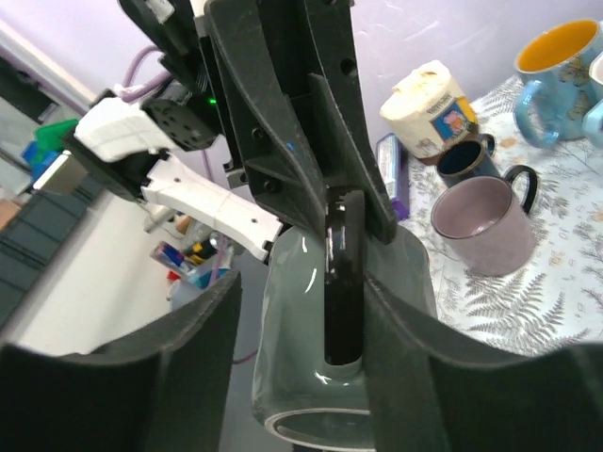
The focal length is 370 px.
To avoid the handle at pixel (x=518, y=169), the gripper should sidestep left.
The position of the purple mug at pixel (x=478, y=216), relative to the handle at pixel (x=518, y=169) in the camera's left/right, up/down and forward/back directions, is 2.1 cm to the left, 4.9 cm down and 5.2 cm forward.
